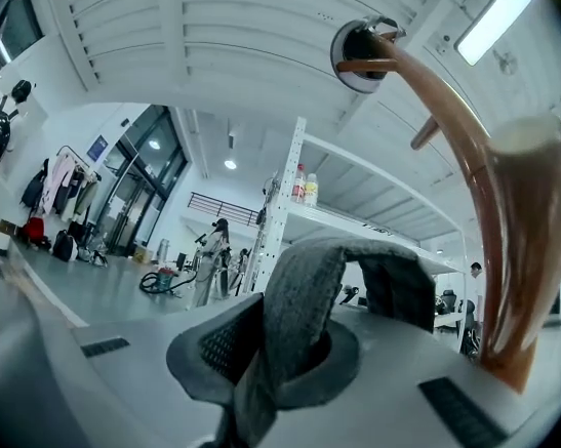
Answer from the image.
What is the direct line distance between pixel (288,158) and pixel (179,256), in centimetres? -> 653.5 centimetres.
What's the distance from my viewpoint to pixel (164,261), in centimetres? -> 495.2 centimetres.
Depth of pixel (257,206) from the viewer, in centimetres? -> 653.7 centimetres.
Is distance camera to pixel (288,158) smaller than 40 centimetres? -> No.
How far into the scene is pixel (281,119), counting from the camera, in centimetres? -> 146.3 centimetres.
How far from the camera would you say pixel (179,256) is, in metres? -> 5.486 metres.
